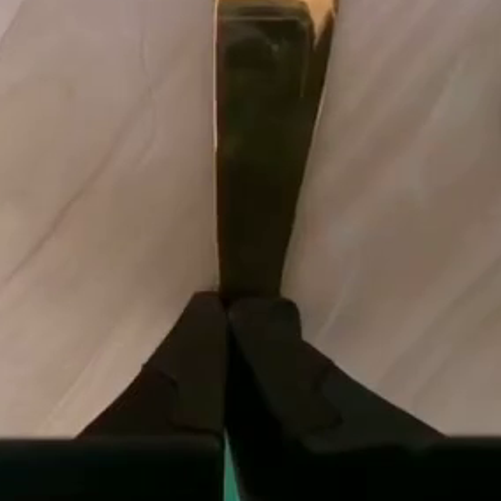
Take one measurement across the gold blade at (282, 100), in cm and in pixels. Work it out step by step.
Physical span ≈ 1.7 cm
Edge pixels: (218, 95), (320, 103)
Span in the image = √((320 - 218)² + (103 - 95)²) = 102 px
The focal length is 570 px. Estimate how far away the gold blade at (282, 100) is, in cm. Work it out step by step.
Distance = focal length × physical span / span in the image = 570 × 1.7 / 102 = 9.5 cm
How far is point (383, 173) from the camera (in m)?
0.10
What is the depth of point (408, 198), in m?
0.10
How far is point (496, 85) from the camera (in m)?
0.09
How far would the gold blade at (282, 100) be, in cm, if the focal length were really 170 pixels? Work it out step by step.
Distance = focal length × physical span / span in the image = 170 × 1.7 / 102 = 2.8 cm
